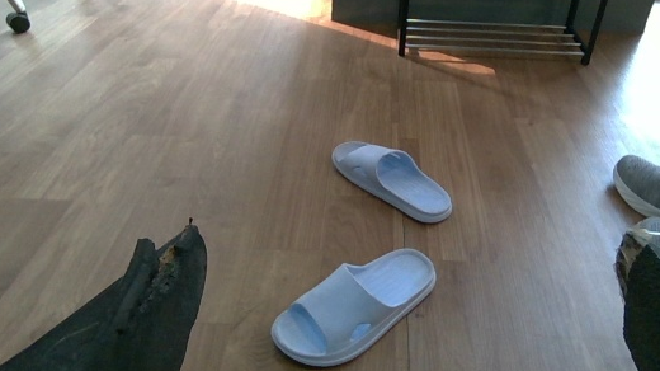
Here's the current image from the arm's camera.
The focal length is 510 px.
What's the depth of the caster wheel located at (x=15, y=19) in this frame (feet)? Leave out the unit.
4.7
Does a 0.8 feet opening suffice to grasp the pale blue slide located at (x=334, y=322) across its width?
yes
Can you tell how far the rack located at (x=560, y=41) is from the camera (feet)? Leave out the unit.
4.8
